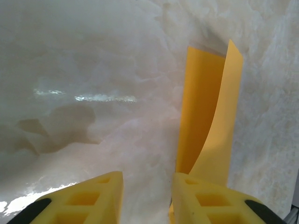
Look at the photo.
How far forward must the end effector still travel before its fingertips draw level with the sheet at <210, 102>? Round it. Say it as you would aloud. eleven centimetres
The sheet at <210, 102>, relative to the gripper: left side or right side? right
